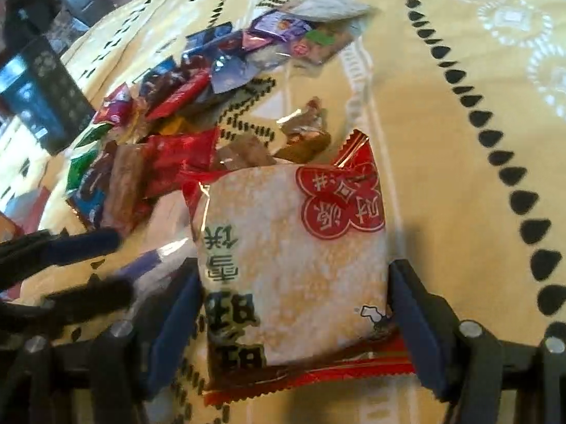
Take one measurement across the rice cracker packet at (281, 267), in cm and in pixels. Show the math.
Real size ~ 6.6 cm
Opposite edges: (201, 281), (386, 250)
Size in pixels = sqrt((386 - 201)**2 + (281 - 250)**2) = 188 px
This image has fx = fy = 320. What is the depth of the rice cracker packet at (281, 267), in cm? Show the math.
Depth = focal length * real size / size in pixels = 320 * 6.6 / 188 = 11.2 cm
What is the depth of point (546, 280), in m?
0.113
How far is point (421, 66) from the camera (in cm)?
24.0
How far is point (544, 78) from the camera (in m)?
0.175
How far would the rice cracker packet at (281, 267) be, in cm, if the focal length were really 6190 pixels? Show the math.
Depth = focal length * real size / size in pixels = 6190 * 6.6 / 188 = 217.3 cm
